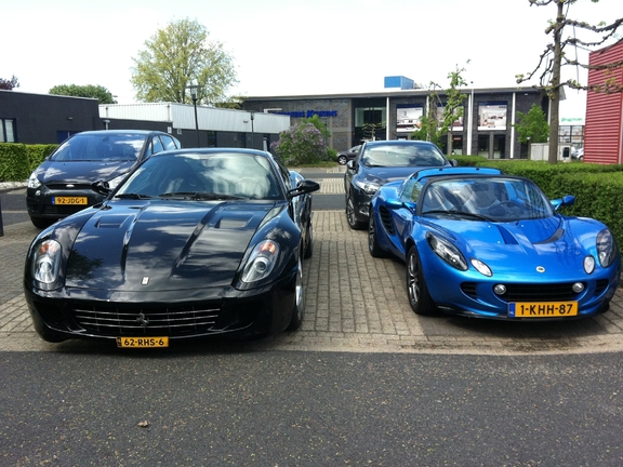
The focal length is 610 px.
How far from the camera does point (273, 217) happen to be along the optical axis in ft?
16.3

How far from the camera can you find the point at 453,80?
33.0 metres

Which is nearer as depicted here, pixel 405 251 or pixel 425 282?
pixel 425 282

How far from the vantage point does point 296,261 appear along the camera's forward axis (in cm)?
465

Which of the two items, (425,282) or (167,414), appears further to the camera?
(425,282)

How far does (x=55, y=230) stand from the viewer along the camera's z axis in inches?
183

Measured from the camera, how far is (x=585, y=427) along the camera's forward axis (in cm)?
325

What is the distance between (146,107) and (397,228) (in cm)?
4055

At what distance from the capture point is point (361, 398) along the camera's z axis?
361cm

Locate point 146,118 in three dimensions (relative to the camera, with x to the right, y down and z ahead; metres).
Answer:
(-11.97, -8.36, 44.24)

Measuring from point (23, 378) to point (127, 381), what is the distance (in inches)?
27.1

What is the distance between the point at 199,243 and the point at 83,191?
587 cm

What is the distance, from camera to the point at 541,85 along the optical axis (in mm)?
13729

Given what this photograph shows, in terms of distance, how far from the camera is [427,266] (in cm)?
519

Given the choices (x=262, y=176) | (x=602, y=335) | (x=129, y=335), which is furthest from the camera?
(x=262, y=176)

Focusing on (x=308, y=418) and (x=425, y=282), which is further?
(x=425, y=282)

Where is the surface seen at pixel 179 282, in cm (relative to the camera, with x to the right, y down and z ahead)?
(-89, 33, 410)

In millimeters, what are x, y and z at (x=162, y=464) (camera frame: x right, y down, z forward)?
(-695, 1079, 2849)

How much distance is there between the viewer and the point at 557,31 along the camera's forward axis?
12.8m

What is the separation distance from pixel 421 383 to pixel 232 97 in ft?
207

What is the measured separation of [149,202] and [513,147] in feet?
208

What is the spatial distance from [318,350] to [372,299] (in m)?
1.67

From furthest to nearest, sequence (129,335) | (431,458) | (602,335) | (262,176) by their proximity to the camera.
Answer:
1. (262,176)
2. (602,335)
3. (129,335)
4. (431,458)
